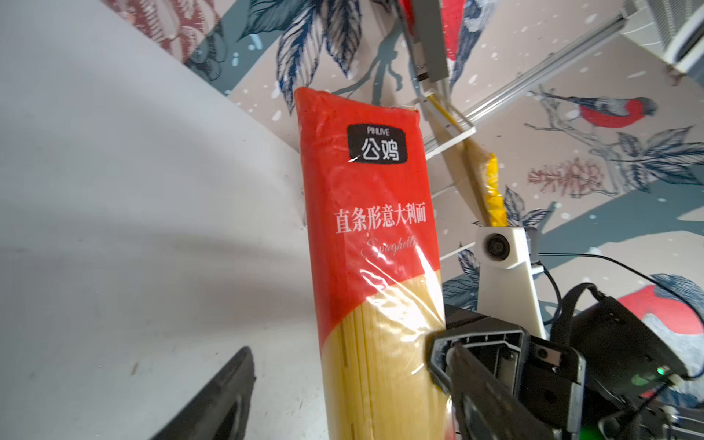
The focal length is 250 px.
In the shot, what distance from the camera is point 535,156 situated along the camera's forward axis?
742mm

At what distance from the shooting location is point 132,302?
0.662 ft

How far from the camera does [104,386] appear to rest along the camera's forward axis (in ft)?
0.550

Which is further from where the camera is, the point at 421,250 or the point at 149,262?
the point at 149,262

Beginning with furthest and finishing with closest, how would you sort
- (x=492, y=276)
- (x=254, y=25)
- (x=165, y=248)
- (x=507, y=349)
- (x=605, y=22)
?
1. (x=605, y=22)
2. (x=254, y=25)
3. (x=165, y=248)
4. (x=492, y=276)
5. (x=507, y=349)

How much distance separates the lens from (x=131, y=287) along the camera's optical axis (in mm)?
206

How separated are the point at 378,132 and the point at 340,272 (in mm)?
78

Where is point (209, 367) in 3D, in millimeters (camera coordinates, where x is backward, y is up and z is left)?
(-230, -133, 132)

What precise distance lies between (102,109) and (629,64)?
3.819ft

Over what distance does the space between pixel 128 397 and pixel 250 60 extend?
1.669 feet

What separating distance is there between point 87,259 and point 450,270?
31.52 inches

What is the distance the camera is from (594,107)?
70.3 centimetres

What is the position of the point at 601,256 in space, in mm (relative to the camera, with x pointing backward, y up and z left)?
(-624, -100, -633)

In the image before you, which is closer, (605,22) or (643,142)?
(643,142)

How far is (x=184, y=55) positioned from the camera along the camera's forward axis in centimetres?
43.2

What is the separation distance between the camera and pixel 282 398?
0.284 m

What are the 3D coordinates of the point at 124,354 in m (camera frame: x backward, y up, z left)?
(-0.183, -0.097, 0.168)

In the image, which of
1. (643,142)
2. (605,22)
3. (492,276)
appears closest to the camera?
(492,276)

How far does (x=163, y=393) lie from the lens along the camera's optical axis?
0.193 m

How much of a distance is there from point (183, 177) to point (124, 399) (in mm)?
216

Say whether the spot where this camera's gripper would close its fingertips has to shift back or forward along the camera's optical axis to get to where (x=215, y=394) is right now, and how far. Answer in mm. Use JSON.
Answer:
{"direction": "back", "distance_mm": 24}

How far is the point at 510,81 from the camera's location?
31.41 inches

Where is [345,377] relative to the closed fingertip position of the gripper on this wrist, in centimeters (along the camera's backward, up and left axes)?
(-3.3, -2.7, 0.2)

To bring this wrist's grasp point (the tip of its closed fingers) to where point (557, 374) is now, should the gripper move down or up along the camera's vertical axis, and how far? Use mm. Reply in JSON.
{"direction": "down", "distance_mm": 50}

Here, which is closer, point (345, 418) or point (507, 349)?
point (345, 418)

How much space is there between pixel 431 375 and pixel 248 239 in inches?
11.38

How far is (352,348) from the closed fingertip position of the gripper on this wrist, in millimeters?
36
